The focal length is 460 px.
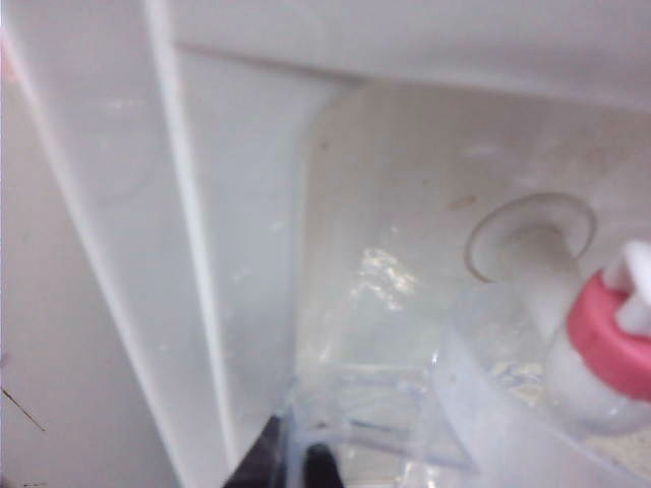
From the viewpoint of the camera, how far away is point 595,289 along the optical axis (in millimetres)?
87

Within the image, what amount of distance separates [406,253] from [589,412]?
6.3 centimetres

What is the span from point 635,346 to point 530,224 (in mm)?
61

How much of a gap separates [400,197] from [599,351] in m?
0.064

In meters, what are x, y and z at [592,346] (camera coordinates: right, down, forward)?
(0.046, 0.018, 0.082)

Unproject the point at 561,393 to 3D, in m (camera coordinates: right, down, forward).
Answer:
(0.045, 0.029, 0.091)

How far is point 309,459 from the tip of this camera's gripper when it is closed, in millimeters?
14

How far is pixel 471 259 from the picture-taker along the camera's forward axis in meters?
0.136

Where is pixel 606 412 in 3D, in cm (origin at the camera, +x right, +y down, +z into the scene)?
(5.0, 3.1, 8.6)

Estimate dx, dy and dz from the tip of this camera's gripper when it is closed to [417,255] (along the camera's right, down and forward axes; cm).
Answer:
(3.4, -3.5, 4.2)

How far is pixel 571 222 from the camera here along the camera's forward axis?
130 mm

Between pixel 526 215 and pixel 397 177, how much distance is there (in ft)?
0.124

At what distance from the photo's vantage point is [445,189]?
0.421 ft

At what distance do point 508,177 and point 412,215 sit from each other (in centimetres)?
2.8

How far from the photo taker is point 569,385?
8.9 centimetres

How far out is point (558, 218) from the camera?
0.425 feet

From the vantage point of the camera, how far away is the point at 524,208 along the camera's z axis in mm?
129

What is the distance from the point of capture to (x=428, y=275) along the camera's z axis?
0.139 meters

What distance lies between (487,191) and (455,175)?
1.1 cm

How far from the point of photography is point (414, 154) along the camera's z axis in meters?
0.124

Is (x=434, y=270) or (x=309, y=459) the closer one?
(x=309, y=459)
